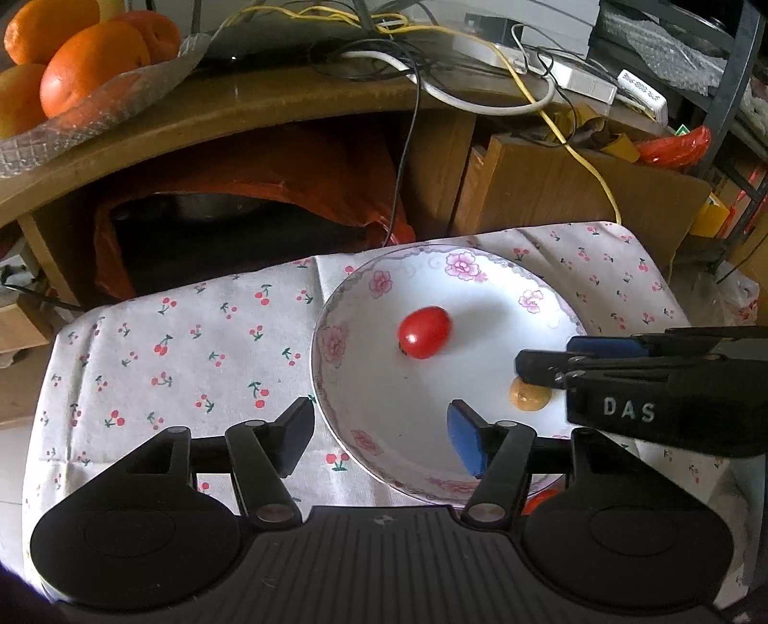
How wide should I open the fingers to get around the small red tomato at pixel column 425, row 330, in centimetres? -> 3.5 centimeters
What depth does the camera see the small red tomato at pixel column 425, row 330 at, in centimetres? -> 21.6 centimeters
Let me check the distance from the white floral plate at pixel column 382, row 402 to the white cloth at pixel column 211, row 356. Give it in centimetres. -> 12.1 centimeters
